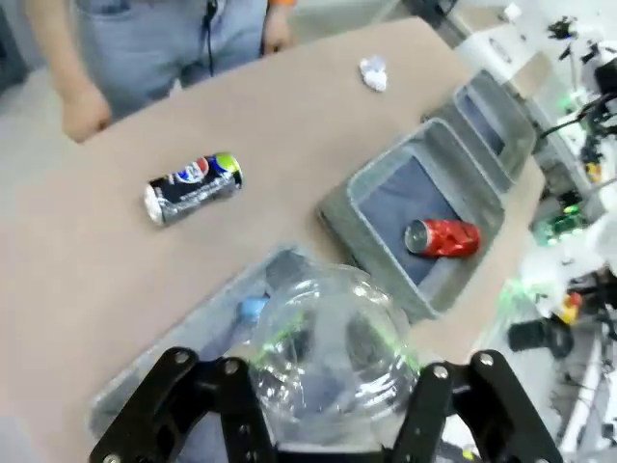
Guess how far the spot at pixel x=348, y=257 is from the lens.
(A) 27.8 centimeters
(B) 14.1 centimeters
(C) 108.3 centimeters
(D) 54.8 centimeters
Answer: (D)
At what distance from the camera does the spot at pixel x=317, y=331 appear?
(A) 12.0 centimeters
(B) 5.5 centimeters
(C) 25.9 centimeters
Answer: (A)
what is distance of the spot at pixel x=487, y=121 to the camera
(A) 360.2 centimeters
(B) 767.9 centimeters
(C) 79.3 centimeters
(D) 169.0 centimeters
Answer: (C)
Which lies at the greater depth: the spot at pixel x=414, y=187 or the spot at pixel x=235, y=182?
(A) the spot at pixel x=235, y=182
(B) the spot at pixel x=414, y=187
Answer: (B)
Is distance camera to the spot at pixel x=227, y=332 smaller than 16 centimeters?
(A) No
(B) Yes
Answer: (A)
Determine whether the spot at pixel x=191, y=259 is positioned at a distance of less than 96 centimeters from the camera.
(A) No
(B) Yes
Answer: (B)
